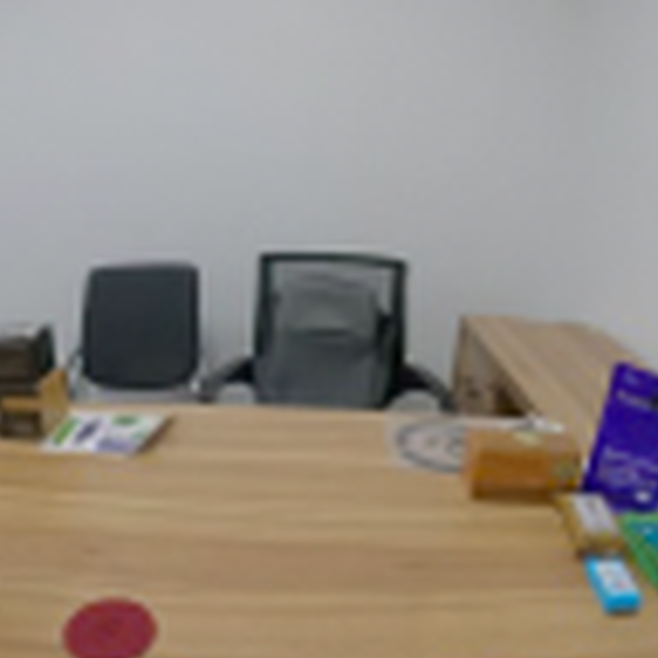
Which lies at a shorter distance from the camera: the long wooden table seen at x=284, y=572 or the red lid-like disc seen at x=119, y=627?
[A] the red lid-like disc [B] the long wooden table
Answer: A
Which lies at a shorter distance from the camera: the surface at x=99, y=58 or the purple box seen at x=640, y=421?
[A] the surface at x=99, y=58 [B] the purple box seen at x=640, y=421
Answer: B
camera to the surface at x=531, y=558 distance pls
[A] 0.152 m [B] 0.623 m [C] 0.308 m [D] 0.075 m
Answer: B
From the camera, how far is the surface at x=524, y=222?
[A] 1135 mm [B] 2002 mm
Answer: B
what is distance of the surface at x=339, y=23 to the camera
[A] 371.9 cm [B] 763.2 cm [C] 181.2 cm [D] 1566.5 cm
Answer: C
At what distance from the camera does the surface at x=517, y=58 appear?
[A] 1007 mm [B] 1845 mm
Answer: B
